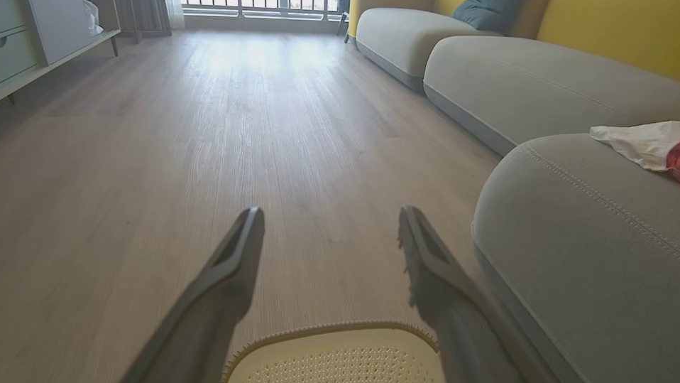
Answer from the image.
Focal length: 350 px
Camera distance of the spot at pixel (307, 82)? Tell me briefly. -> 193.8 cm from the camera.
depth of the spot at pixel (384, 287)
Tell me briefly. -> Around 74.9 cm.
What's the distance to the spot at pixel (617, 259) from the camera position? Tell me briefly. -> 43.8 cm.
